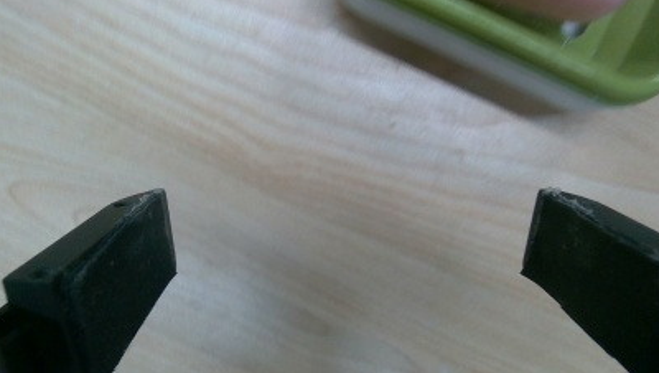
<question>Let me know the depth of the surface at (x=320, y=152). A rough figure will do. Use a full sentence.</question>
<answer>By my estimate, the surface at (x=320, y=152) is 148 millimetres from the camera.</answer>
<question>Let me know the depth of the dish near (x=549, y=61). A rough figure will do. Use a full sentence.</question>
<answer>By my estimate, the dish near (x=549, y=61) is 119 millimetres from the camera.</answer>
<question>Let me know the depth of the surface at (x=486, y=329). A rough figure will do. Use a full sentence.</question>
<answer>By my estimate, the surface at (x=486, y=329) is 153 millimetres from the camera.</answer>
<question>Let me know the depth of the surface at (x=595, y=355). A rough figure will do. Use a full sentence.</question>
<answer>By my estimate, the surface at (x=595, y=355) is 154 millimetres from the camera.</answer>
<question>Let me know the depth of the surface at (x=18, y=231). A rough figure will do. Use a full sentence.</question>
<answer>By my estimate, the surface at (x=18, y=231) is 155 millimetres from the camera.</answer>
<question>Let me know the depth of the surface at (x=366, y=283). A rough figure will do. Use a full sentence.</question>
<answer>By my estimate, the surface at (x=366, y=283) is 153 millimetres from the camera.</answer>
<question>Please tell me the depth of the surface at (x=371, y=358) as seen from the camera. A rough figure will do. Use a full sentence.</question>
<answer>Relative to the camera, the surface at (x=371, y=358) sits at a depth of 156 millimetres.</answer>
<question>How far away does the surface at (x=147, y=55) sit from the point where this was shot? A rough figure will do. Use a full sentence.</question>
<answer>Along the camera's viewing axis, the surface at (x=147, y=55) is 146 millimetres out.</answer>
